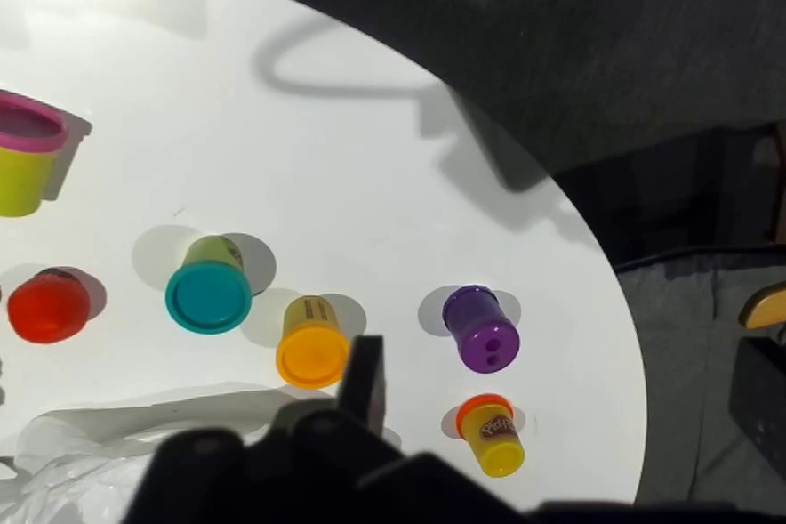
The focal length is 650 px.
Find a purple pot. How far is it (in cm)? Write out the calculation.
Position in the image: (476, 321)
Opposite edges: (460, 287), (501, 369)
Size in the image = sqrt((501 - 460)**2 + (369 - 287)**2) = 92 px
Real size ~ 7.1 cm
Distance = focal length * real size / size in the image = 650 * 7.1 / 92 = 50.2 cm
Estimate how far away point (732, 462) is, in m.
1.264
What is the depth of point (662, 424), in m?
1.177
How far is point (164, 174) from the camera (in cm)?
41.4
